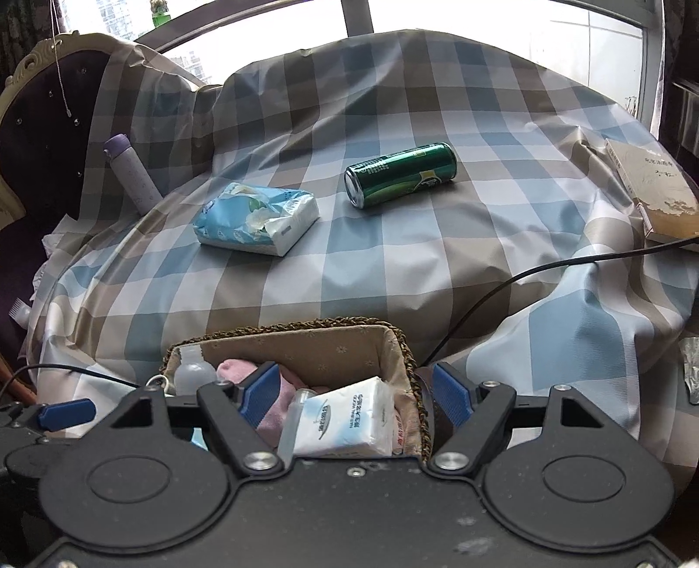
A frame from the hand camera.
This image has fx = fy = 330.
In this photo, of the point at (455, 35) and the point at (377, 204), the more distant one is the point at (455, 35).
Out of the point at (312, 105) and the point at (256, 450), the one further from the camera is the point at (312, 105).
From the viewpoint of this photo, the point at (547, 411) is 3 in away.
From the viewpoint of this photo, the point at (180, 424) is 3 in away.
